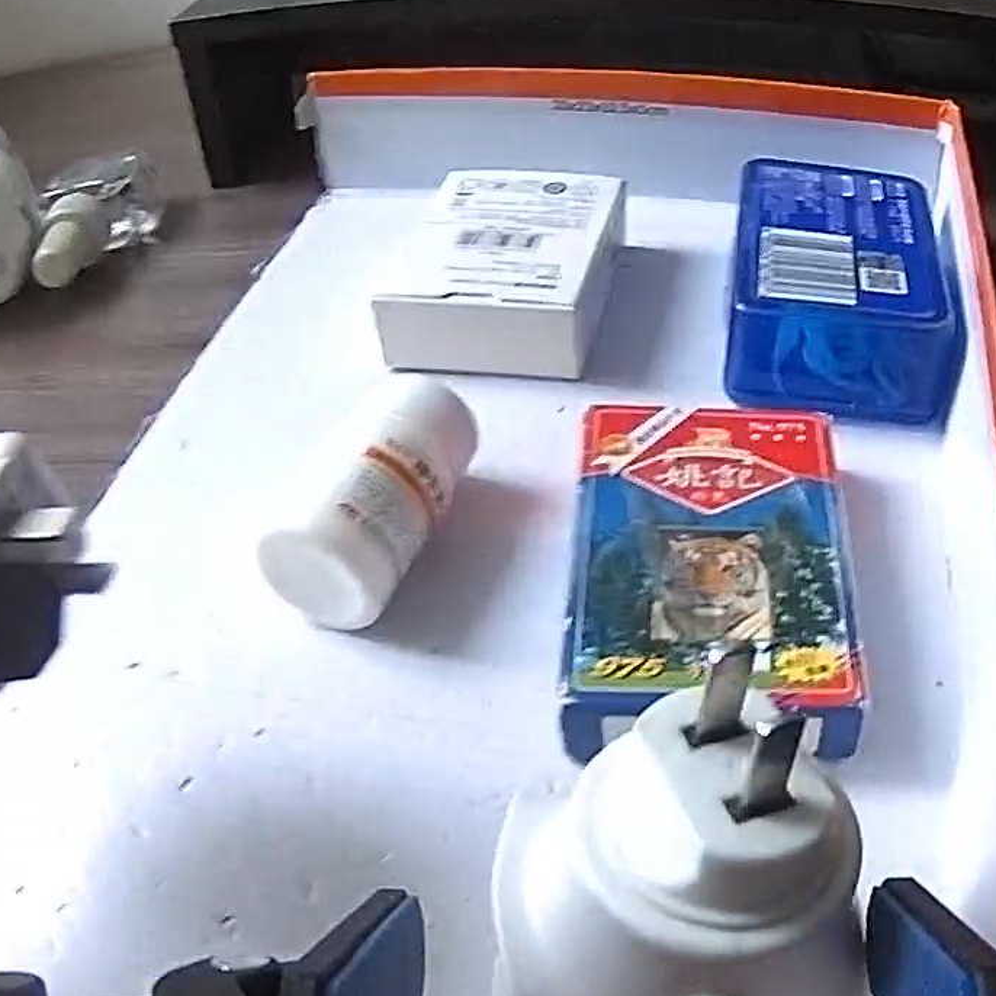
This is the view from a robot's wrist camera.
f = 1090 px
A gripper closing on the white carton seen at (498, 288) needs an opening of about 61mm.
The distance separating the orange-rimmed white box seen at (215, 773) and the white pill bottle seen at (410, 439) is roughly 85mm.
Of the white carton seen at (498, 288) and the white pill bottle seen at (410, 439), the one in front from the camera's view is the white pill bottle.
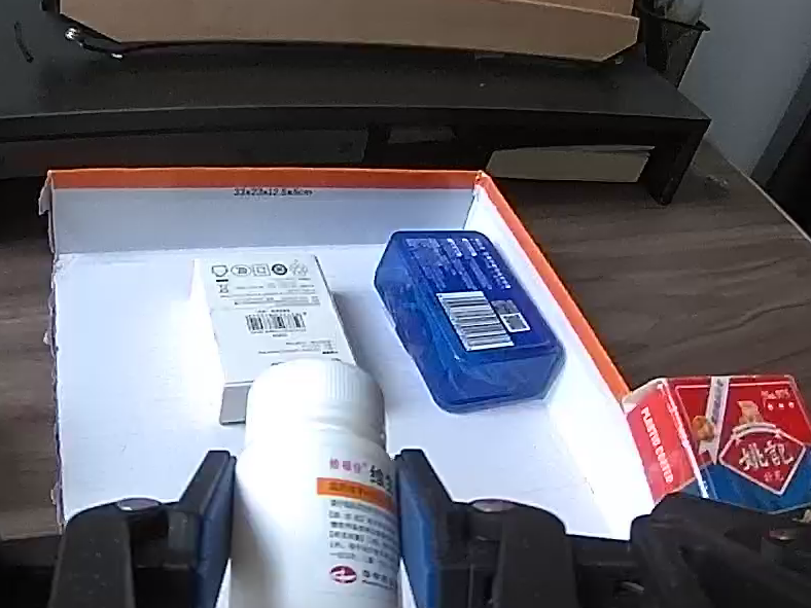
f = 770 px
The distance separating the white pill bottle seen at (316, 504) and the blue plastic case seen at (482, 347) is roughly 215mm.
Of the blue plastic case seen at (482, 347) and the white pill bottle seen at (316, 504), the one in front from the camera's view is the white pill bottle.
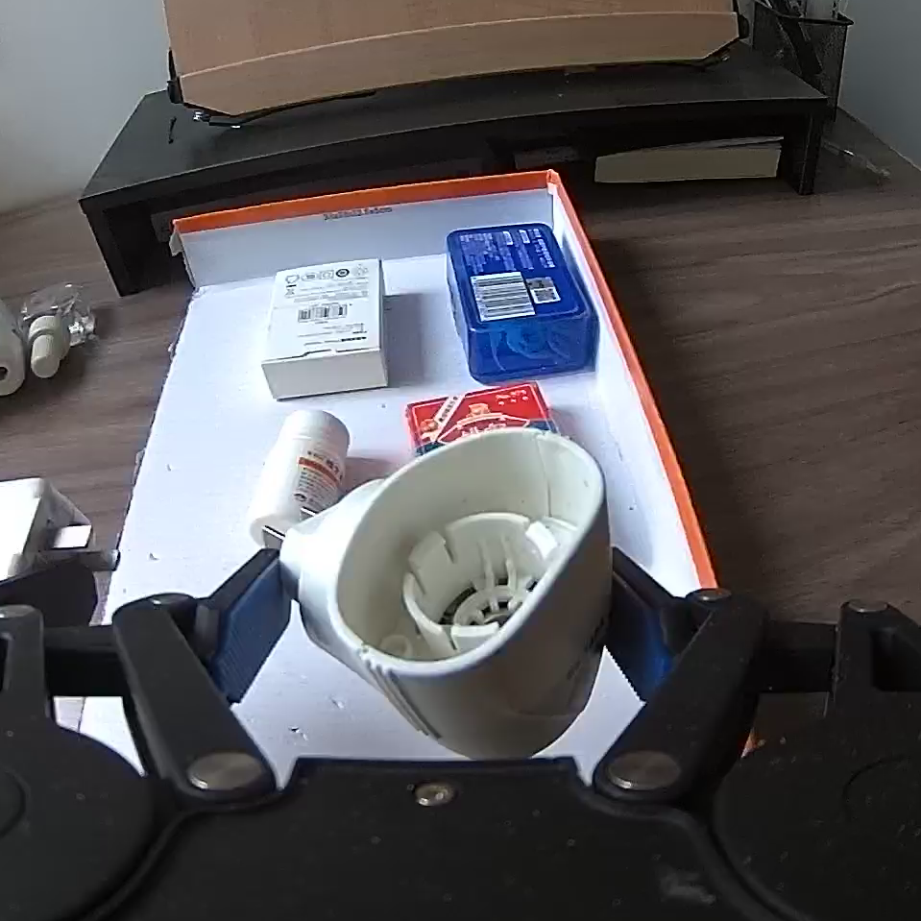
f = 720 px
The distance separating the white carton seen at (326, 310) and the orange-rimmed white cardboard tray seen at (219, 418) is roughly 76mm.
